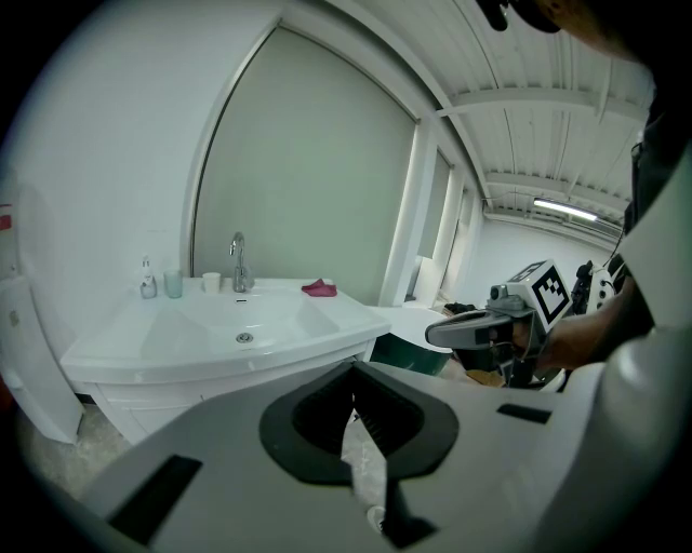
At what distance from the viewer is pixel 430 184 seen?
146.1 centimetres

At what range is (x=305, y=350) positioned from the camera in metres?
0.411

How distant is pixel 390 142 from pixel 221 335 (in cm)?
182.5

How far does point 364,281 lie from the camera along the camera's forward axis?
1487mm

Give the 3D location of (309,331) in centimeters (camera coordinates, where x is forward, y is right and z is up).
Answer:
(68.0, -17.1, -22.5)

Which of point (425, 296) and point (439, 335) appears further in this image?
point (425, 296)

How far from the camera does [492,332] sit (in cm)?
15.0

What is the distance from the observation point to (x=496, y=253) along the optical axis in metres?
3.065

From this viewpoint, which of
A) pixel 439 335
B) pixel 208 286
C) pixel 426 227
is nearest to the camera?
pixel 439 335

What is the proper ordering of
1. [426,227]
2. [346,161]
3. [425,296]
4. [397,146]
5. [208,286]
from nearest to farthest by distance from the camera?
[208,286]
[346,161]
[397,146]
[426,227]
[425,296]

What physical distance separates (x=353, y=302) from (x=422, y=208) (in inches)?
49.89

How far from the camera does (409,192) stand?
1457 mm

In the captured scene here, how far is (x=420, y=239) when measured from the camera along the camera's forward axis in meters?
1.588

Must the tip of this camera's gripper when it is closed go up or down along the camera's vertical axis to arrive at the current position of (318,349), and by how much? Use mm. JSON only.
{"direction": "down", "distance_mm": 147}

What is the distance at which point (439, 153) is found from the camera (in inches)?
66.98

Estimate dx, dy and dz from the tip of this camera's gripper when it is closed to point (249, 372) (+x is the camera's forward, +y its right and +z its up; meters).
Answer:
(0.208, -0.243, -0.165)

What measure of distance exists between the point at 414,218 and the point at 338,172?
839 millimetres

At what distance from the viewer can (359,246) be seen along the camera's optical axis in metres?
1.325

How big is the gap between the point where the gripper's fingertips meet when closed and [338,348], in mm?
419

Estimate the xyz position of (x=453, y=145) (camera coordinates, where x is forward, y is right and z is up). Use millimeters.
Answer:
(1531, 1343, 1732)

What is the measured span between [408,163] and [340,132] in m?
0.854

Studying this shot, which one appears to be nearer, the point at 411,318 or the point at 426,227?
the point at 411,318

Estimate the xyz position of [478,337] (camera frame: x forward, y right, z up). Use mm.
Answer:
(155, 150, -68)

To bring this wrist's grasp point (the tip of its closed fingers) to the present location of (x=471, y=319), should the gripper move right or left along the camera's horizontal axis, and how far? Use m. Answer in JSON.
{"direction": "right", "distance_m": 0.173}

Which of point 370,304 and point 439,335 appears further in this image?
point 370,304

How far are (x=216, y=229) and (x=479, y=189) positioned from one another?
13.297 ft

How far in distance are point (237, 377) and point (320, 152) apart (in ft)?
3.918
